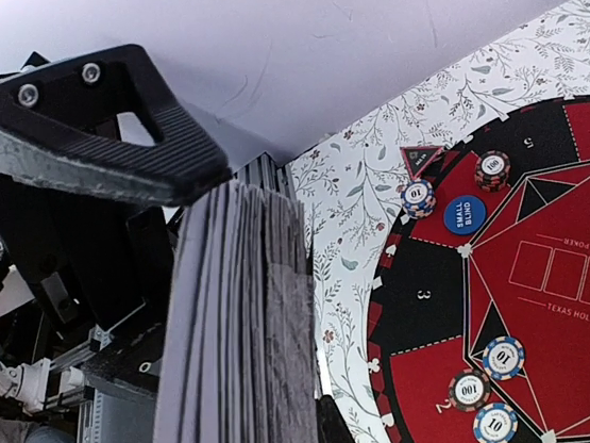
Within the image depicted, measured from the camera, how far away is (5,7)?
0.376 m

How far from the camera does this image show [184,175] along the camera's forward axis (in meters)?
0.064

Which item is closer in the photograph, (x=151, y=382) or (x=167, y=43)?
(x=151, y=382)

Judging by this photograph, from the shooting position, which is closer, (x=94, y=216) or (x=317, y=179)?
(x=94, y=216)

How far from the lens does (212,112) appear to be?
0.594m

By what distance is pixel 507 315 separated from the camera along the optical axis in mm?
291

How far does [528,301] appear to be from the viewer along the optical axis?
0.931ft

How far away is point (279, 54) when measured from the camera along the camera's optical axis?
0.530m

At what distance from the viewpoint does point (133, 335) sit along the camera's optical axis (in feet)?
0.481

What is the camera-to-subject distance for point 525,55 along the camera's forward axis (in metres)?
0.415

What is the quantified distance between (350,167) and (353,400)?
1.040 ft

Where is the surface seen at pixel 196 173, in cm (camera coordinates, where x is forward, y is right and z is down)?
(6.5, -1.8, -0.9)

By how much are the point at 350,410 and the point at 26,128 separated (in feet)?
1.202

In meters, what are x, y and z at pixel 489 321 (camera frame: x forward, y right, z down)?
(0.299, 0.183, 0.092)

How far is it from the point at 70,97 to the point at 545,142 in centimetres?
44.1

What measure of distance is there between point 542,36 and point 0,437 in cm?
146.7

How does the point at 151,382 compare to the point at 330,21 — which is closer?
the point at 151,382
